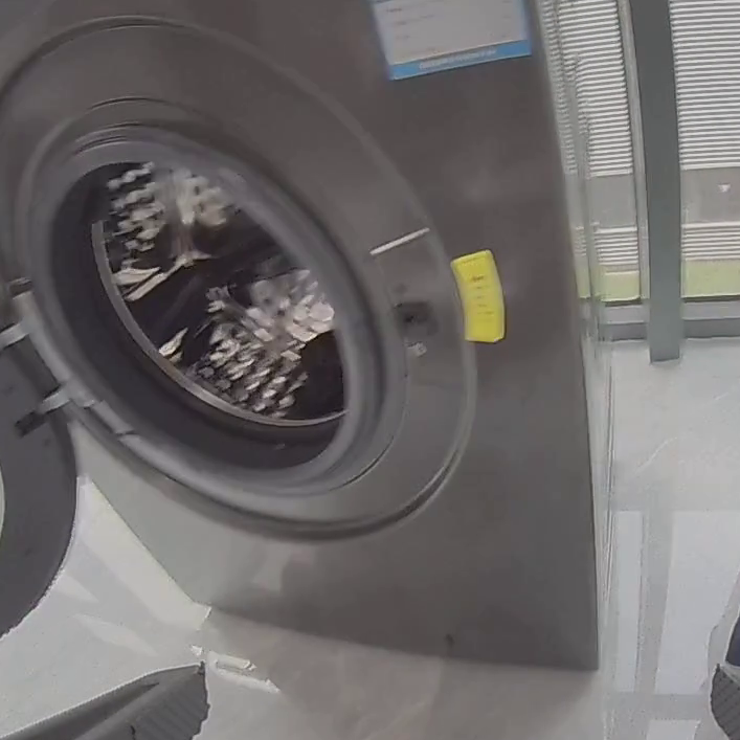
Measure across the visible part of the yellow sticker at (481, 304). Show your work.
Actual size ~ 5.3 cm
Edges: (472, 253), (489, 343)
Size in the image = sqrt((489 - 472)**2 + (343 - 253)**2) = 92 px
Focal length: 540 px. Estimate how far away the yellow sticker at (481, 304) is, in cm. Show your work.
Depth = focal length * actual size / size in the image = 540 * 5.3 / 92 = 31.1 cm
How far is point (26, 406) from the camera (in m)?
0.430
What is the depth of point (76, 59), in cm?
26.0
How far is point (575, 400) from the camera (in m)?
0.327
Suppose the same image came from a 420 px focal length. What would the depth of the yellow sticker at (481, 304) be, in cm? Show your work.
Depth = focal length * actual size / size in the image = 420 * 5.3 / 92 = 24.2 cm
